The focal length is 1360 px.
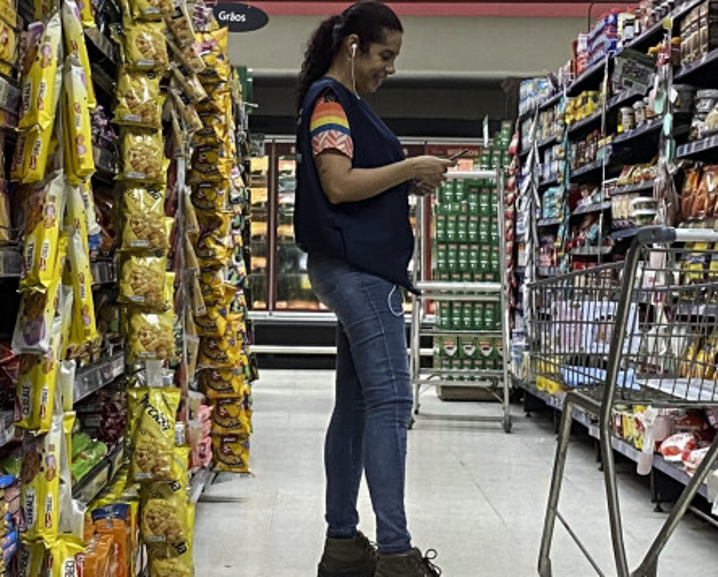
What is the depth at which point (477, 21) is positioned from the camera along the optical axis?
12.4 meters

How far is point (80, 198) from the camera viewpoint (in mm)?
2538

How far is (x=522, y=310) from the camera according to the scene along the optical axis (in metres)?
9.92

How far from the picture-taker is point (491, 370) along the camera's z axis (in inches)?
380

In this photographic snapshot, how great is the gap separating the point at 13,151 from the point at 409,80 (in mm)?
11351

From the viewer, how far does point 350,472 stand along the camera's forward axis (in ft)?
13.9

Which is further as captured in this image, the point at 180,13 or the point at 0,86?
the point at 180,13

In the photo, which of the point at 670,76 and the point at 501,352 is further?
the point at 501,352

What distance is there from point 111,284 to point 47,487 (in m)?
1.15

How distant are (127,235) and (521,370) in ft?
20.9

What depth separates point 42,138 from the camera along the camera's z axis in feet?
7.72

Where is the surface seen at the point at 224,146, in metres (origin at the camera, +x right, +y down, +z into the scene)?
(-0.57, -0.60, 5.73)

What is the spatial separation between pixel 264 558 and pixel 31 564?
2.33 m

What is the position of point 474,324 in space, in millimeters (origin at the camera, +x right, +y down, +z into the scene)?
(813, 252, 9661)

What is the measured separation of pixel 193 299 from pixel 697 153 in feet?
7.41

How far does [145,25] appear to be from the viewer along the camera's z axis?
333cm

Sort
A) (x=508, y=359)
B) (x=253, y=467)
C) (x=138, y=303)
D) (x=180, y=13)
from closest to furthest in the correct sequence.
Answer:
(x=138, y=303) → (x=180, y=13) → (x=253, y=467) → (x=508, y=359)

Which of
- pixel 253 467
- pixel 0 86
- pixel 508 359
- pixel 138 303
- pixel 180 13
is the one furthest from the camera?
pixel 508 359

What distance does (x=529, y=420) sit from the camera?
9.61 metres

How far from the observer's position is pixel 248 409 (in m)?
6.36

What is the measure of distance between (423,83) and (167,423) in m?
10.5

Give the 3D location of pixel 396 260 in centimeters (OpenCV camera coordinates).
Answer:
(11, -8, 398)

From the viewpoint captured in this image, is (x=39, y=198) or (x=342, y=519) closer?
(x=39, y=198)
